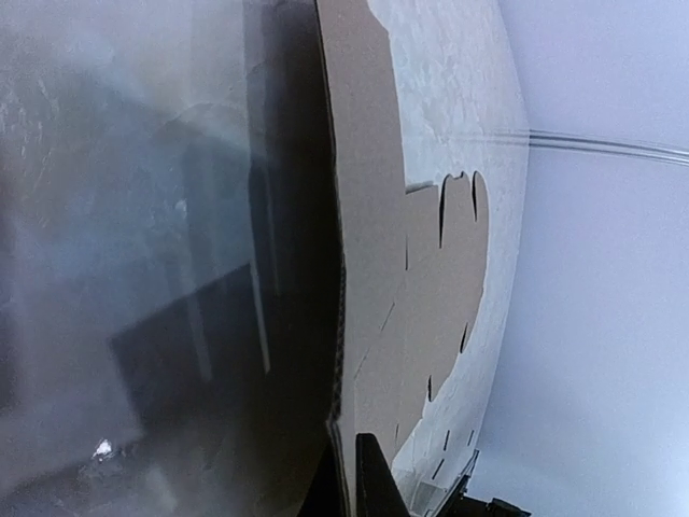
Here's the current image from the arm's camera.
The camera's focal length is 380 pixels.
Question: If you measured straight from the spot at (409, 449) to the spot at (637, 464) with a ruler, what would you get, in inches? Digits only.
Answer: 28.0

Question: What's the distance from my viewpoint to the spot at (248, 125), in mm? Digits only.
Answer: 104

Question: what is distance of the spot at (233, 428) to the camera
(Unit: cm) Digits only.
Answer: 11.4

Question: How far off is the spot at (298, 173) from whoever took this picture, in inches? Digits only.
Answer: 5.0

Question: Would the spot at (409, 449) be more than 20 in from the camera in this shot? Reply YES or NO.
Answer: NO

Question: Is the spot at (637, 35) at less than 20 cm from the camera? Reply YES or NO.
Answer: NO

